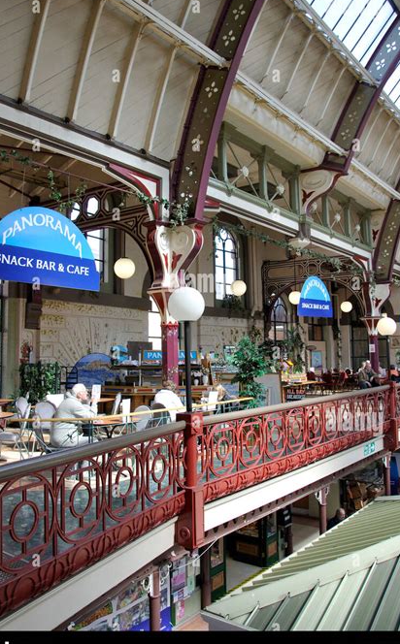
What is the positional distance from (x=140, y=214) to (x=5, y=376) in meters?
5.83

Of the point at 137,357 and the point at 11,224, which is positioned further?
the point at 137,357

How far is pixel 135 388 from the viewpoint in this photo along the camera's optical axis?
11.1m

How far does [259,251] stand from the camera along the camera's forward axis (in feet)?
73.0

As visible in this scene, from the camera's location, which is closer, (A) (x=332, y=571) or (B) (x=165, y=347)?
(A) (x=332, y=571)

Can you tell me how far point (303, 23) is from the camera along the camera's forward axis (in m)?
10.0

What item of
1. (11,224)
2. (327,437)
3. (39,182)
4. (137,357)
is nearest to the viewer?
(11,224)

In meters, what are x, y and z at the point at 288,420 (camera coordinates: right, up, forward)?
(1.22, -1.35, 7.25)

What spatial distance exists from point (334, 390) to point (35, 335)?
10146 millimetres

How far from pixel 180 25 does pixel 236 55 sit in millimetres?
1015

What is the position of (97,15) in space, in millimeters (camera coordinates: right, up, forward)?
(-1354, 4063, 6850)

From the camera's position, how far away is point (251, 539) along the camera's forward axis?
1328cm

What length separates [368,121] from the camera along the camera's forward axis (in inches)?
557

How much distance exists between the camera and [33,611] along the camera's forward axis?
11.3ft

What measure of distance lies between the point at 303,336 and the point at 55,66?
1982 cm

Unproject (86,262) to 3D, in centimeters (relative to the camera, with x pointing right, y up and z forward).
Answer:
(-135, 71, 626)

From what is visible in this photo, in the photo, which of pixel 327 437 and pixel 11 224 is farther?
pixel 327 437

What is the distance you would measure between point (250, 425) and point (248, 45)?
6.99 meters

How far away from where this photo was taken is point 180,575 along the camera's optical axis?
10.7 m

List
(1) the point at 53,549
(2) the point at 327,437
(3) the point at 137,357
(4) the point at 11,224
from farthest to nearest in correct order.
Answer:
(3) the point at 137,357
(2) the point at 327,437
(4) the point at 11,224
(1) the point at 53,549

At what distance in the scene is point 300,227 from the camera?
1299cm

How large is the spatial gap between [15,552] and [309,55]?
1070 cm

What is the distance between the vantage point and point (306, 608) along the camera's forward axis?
509 cm
